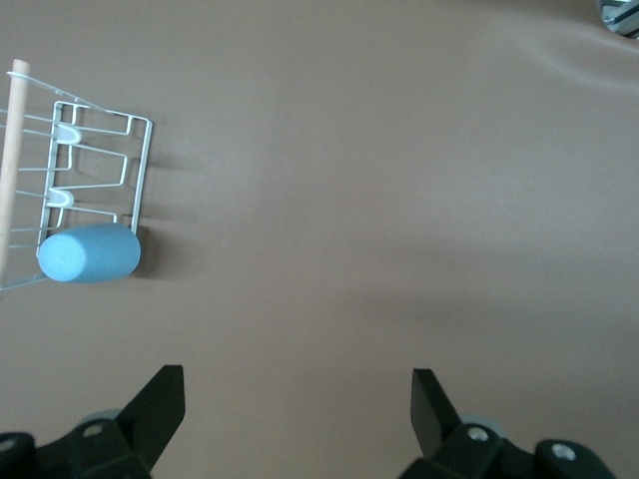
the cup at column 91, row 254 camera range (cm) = 42.5
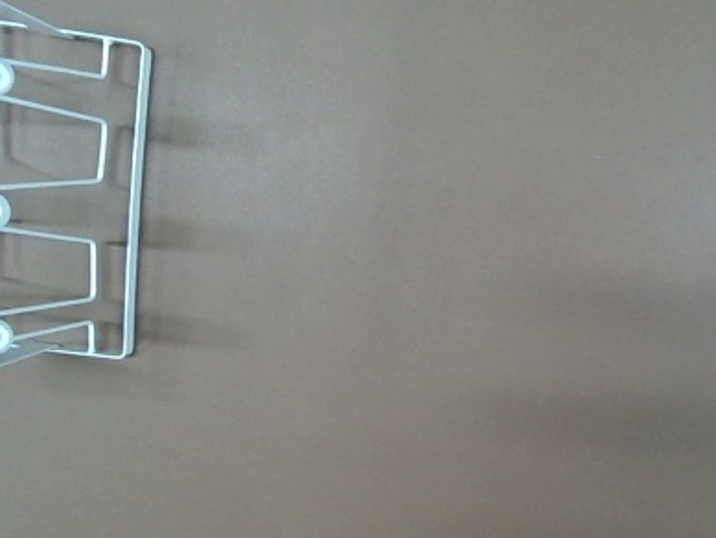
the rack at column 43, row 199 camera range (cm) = 55.5
